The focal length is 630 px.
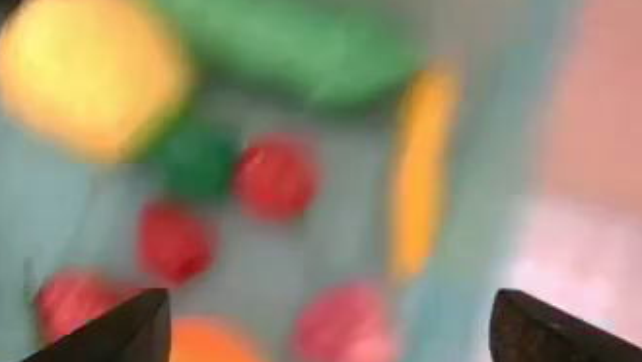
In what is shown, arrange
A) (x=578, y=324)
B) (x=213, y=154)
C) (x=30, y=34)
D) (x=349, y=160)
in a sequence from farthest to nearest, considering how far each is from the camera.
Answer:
1. (x=349, y=160)
2. (x=213, y=154)
3. (x=30, y=34)
4. (x=578, y=324)

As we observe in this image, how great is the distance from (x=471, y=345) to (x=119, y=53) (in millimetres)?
130

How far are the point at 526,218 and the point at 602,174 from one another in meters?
0.032

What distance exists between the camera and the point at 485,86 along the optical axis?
0.215 meters

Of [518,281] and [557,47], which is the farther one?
[557,47]

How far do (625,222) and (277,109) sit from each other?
115 mm

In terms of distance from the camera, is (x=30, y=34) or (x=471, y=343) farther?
(x=471, y=343)

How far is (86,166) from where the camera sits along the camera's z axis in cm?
20.3

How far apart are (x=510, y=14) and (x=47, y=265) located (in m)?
0.174

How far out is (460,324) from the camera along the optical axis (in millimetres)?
190

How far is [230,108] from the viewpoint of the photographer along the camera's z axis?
0.682 ft

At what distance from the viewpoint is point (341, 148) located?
20.5 centimetres

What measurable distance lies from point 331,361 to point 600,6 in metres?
0.149

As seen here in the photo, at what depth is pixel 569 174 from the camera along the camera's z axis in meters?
0.208

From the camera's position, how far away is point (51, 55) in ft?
0.513

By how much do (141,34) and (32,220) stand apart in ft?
0.246

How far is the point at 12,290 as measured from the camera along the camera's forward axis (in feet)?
0.625

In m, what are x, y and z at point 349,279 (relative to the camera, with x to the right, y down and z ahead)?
(0.008, 0.030, 0.193)

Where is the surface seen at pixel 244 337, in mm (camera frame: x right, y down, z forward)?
(-24, 48, 190)

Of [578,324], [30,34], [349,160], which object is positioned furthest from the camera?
[349,160]

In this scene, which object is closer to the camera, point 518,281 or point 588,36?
point 518,281

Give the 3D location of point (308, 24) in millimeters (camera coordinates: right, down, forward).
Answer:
(-4, -45, 183)

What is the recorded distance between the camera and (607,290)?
19.3cm
